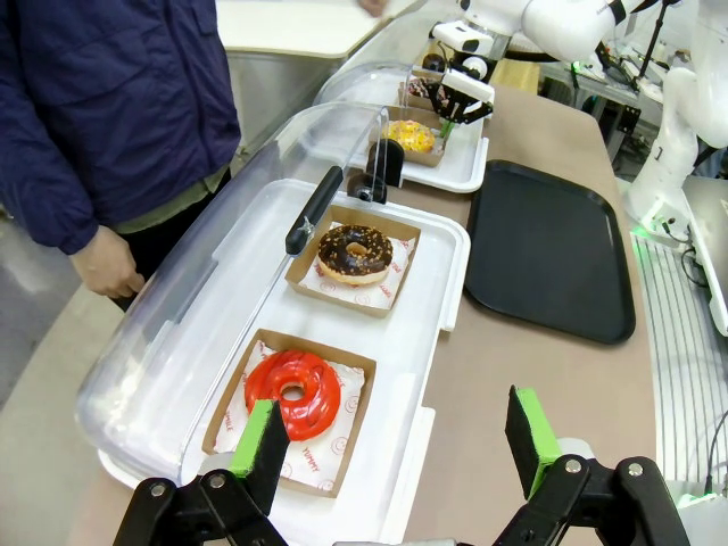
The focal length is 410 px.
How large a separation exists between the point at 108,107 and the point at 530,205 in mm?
637

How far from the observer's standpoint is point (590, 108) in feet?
5.41

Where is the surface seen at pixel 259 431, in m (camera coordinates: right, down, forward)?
(-0.031, 0.046, 0.115)

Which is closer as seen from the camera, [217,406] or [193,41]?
[217,406]

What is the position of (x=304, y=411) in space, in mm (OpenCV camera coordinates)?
(-55, 123, 368)

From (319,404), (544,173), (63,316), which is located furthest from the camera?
(63,316)

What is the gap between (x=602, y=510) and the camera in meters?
0.08

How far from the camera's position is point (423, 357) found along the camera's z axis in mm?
446

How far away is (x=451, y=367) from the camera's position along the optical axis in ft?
1.47

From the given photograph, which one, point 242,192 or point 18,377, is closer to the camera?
point 242,192

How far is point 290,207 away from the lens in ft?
1.91

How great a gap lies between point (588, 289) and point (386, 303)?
30.2cm

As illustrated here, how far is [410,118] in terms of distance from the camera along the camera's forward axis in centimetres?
76.2

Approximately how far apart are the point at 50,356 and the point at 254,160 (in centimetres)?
126.4

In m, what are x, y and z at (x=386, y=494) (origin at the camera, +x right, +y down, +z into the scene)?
(0.021, 0.201, 0.350)

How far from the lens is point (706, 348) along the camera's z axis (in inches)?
25.53

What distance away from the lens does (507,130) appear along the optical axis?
0.80 meters

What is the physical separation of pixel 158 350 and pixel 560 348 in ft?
1.56

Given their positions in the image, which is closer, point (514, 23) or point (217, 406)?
point (217, 406)

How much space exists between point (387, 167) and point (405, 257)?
15.2cm

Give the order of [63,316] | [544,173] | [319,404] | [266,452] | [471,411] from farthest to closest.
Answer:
[63,316] > [544,173] > [471,411] > [319,404] > [266,452]

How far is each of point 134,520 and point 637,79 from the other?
6.716 feet

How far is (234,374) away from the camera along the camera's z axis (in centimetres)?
39.7
